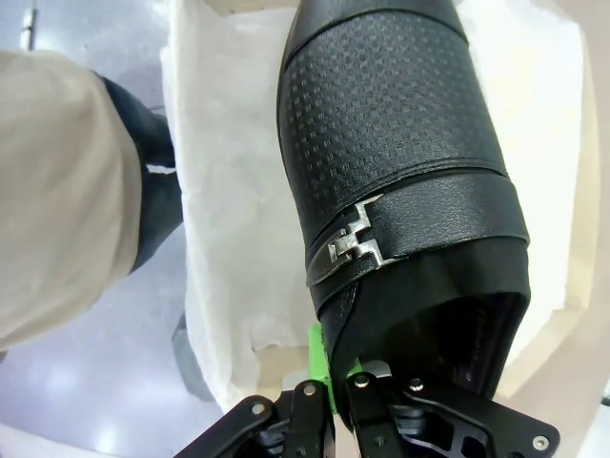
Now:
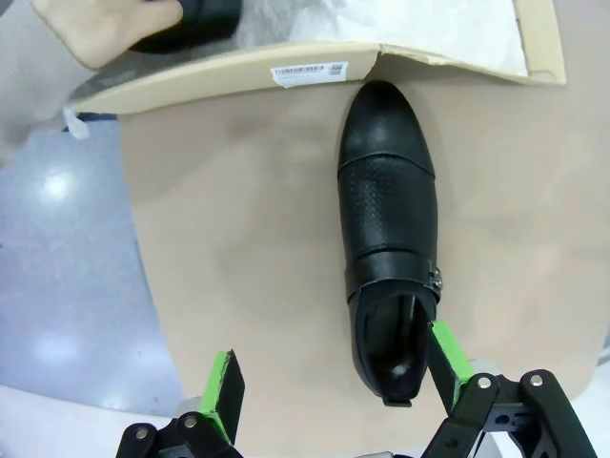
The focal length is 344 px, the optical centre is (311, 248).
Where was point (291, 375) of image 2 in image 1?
out of view
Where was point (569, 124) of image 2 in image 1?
[575, 329]
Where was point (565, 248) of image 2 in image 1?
[552, 407]
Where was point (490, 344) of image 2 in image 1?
out of view
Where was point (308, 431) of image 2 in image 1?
out of view
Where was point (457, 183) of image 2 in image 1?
hidden
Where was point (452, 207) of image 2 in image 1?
hidden
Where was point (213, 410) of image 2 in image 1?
on the gripper
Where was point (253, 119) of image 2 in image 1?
hidden
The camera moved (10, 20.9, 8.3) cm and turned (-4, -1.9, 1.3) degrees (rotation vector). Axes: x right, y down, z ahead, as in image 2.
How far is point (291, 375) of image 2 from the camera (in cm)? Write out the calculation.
In image 1: out of view, so can't triangulate
Estimated depth ~ 37.8 cm
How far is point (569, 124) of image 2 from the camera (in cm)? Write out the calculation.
In image 1: (575, 329)
Lens distortion: too large to triangulate
Estimated depth ~ 27.9 cm
